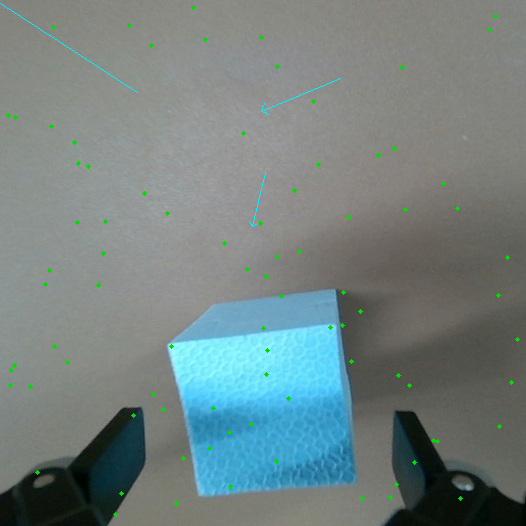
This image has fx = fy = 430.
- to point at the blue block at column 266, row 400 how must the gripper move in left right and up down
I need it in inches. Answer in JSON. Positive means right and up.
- {"right_in": 0.0, "up_in": 0.7}
